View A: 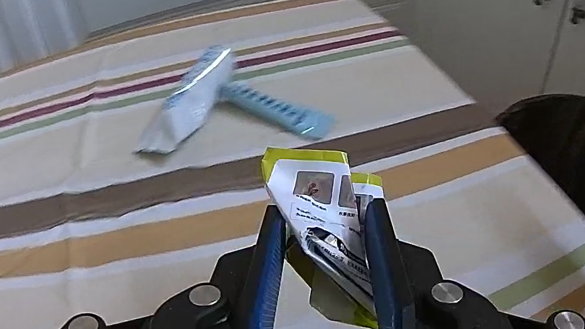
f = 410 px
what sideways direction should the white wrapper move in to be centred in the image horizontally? right
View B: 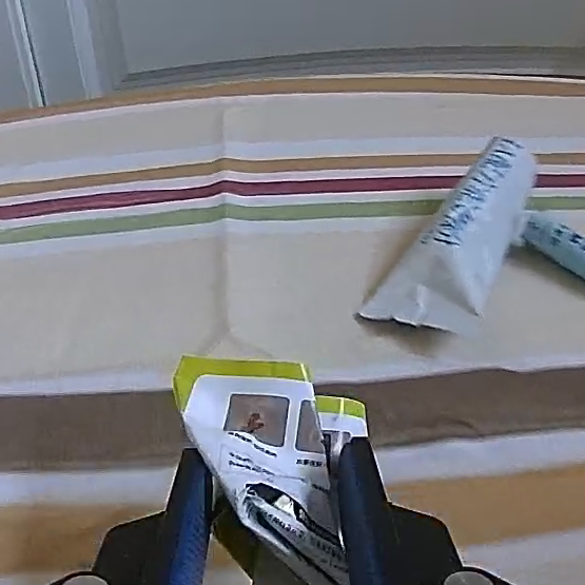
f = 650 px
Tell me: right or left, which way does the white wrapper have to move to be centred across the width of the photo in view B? left
